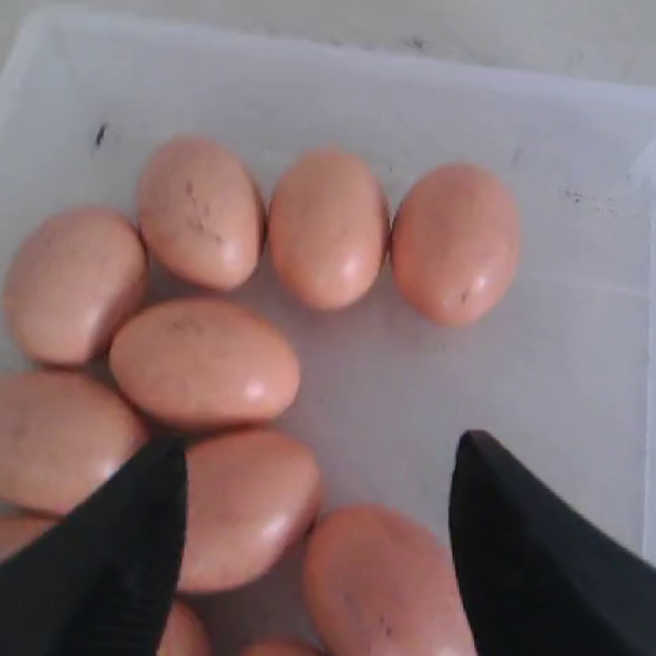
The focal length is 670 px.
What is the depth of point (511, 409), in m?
0.239
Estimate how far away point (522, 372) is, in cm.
24.4
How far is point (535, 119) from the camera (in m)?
0.283
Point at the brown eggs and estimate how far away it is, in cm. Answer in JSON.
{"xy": [204, 364], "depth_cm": 19.6}
